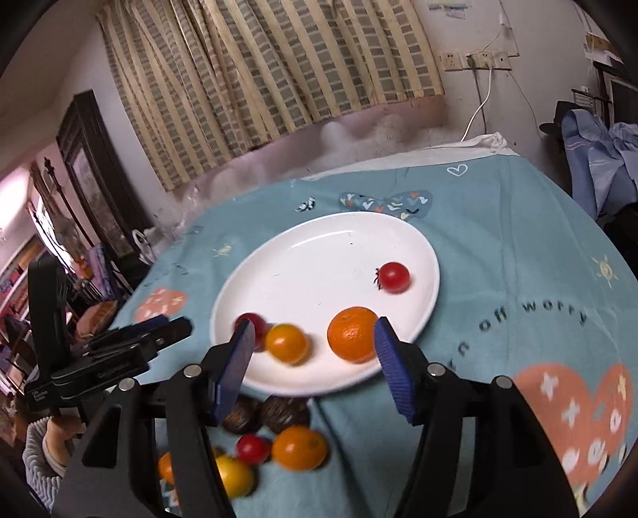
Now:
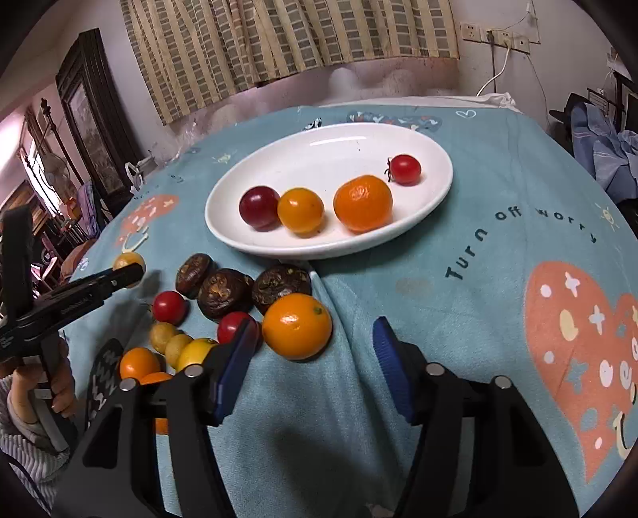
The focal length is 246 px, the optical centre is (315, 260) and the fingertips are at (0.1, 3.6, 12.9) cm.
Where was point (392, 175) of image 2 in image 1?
[382, 286]
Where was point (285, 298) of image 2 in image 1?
[288, 431]
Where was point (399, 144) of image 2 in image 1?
[388, 244]
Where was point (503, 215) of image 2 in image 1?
[488, 324]
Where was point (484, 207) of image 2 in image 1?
[470, 313]
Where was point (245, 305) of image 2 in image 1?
[257, 425]
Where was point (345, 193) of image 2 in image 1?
[336, 329]
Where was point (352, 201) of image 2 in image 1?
[339, 339]
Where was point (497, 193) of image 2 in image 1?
[485, 294]
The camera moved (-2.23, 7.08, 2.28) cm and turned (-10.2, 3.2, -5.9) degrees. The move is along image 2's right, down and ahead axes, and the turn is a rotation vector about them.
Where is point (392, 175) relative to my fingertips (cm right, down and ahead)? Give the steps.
Match in image 1: (382, 286)
Lens distortion: too large to triangulate
Depth ≈ 22.1 cm
Right of the camera ≈ 7.5 cm
Down from the camera ≈ -8.2 cm
Offset = (right, down, depth) − fingertips = (7.5, -8.2, 22.1) − (0.1, 3.6, 12.9) = (7.4, -11.8, 9.2) cm
Is that point where the fingertips would close? no
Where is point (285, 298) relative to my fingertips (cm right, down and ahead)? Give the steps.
Match in image 1: (288, 431)
Lens distortion: too large to triangulate
Depth ≈ 13.5 cm
Right of the camera = (x − centre x) × depth ÷ focal length = (285 − 315) × 13.5 ÷ 246 = -1.6 cm
Down from the camera = (y − centre y) × depth ÷ focal length = (298 − 260) × 13.5 ÷ 246 = 2.1 cm
Offset = (right, down, depth) − fingertips = (-1.6, 2.1, 13.5) − (0.1, 3.6, 12.9) = (-1.7, -1.5, 0.6) cm
Is that point where the fingertips would close? maybe
